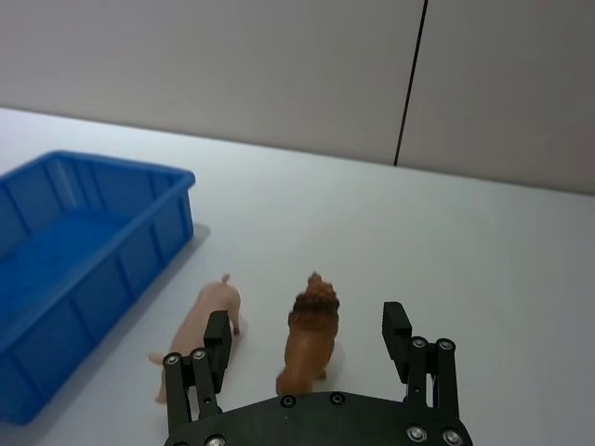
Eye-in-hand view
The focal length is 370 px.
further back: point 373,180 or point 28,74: point 28,74
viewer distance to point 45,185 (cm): 38.7
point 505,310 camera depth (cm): 31.9
